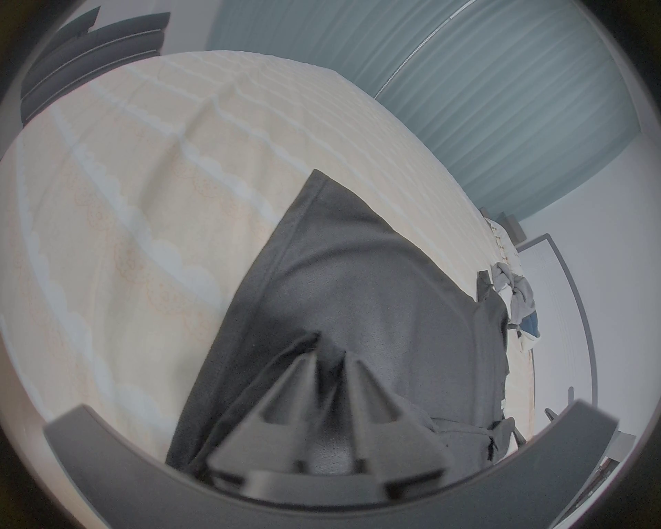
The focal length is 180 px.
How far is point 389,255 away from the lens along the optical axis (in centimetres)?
18.0

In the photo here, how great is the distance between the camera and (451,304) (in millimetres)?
222

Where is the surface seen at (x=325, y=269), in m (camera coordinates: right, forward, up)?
(-0.003, 0.134, -0.003)

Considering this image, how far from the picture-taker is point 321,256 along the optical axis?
0.136 meters

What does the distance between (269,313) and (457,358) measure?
0.794ft

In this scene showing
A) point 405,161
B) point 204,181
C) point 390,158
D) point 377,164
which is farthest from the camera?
point 405,161

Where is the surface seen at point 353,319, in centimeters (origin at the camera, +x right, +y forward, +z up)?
(1.8, 12.8, -4.0)

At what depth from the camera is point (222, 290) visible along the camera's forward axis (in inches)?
3.81

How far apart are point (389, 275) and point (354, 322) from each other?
65 millimetres

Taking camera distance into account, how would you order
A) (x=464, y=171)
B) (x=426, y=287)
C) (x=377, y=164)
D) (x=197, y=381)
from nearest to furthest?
(x=197, y=381) → (x=426, y=287) → (x=377, y=164) → (x=464, y=171)

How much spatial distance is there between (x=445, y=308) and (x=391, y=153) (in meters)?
0.368

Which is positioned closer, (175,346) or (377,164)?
(175,346)

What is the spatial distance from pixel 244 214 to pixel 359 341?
0.126 meters

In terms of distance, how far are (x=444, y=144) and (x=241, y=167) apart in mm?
1560

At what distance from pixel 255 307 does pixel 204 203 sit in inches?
3.34

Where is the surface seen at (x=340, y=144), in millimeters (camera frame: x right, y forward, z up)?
(17, 248, 189)

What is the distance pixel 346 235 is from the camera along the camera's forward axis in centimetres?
15.9

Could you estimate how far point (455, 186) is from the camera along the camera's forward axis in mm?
802

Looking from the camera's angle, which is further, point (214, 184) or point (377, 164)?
point (377, 164)

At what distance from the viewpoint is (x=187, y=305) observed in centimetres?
8.3

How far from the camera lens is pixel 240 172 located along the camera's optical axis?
0.134 meters

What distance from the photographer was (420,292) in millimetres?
188

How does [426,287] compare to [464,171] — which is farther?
[464,171]
